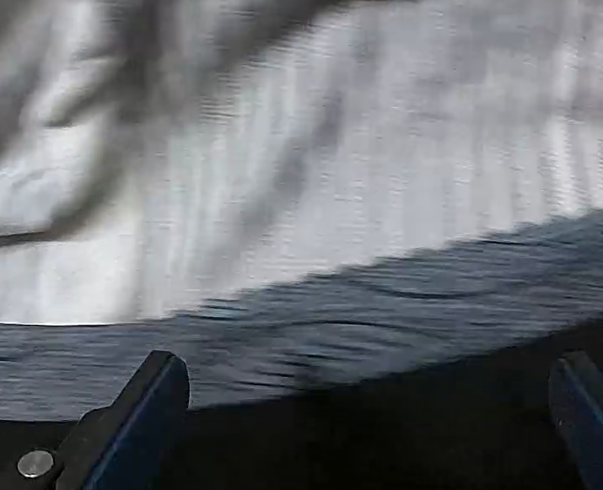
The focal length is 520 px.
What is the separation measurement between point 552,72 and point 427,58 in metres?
0.051

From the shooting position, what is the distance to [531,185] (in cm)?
18.9

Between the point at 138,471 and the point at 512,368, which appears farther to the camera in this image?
the point at 512,368

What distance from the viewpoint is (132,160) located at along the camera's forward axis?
0.727ft

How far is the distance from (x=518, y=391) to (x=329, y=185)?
0.103 m

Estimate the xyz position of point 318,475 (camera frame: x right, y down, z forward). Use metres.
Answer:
(0.004, 0.078, 0.166)

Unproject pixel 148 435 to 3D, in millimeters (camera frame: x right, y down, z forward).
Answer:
(-31, 37, 95)

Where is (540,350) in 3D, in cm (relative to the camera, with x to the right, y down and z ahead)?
(8.3, 3.8, 16.8)

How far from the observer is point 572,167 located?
0.189 m

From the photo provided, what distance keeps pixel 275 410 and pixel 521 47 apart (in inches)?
6.33

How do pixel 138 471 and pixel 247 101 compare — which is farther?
pixel 247 101

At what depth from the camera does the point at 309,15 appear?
0.167 metres

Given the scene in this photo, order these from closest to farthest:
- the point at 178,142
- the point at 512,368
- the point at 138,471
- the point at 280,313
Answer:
the point at 138,471, the point at 512,368, the point at 280,313, the point at 178,142

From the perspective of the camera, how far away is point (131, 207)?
233 mm

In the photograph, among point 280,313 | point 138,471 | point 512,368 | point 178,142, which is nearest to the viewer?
point 138,471

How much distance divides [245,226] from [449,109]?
0.293 ft

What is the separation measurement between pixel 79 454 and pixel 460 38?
6.90 inches

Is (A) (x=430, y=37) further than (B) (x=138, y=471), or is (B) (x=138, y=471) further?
(A) (x=430, y=37)

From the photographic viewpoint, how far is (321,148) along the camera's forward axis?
19.2 centimetres

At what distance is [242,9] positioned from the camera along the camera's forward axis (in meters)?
0.162

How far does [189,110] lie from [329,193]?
2.64 inches

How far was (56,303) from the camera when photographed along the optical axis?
21.7cm

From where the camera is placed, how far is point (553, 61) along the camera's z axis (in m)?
0.175
